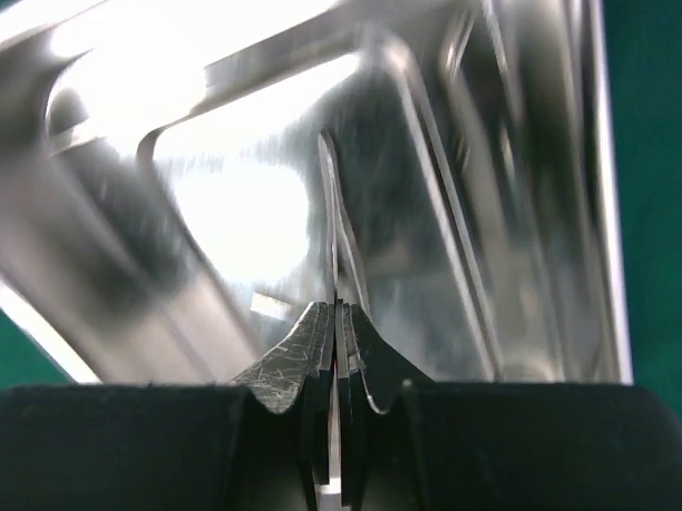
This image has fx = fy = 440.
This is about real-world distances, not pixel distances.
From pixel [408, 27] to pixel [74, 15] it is 93 mm.
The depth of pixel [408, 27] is 119 mm.
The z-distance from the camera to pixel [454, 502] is 30 mm.
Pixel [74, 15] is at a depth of 119 mm.
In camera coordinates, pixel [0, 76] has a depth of 130 mm.
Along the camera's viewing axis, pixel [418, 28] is 119 mm out.
